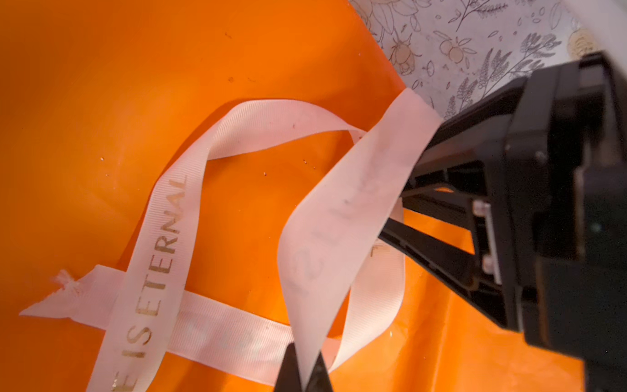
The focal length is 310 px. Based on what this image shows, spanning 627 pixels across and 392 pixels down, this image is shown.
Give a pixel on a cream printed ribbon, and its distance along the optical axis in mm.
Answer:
(163,237), 139 mm

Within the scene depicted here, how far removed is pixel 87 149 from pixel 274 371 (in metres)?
0.130

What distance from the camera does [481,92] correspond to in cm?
20.4

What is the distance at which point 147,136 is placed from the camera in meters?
0.140

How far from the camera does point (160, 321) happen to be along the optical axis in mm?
136

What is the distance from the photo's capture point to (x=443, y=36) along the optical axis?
0.201 meters

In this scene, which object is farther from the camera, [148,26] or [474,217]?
[148,26]

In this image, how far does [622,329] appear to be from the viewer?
6.7cm

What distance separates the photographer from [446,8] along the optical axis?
0.665ft

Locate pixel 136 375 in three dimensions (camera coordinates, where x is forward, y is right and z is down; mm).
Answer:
(132, -76, 72)

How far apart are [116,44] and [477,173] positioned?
6.24 inches

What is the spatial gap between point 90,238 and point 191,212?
0.145ft

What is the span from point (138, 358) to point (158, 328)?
0.013m

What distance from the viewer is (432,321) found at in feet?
0.552

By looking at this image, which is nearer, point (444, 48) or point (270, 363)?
point (270, 363)

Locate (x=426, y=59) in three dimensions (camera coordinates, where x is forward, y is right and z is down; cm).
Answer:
(19.8, 7.3, -8.3)

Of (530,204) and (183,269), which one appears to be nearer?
(530,204)

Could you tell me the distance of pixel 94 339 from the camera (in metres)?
0.133
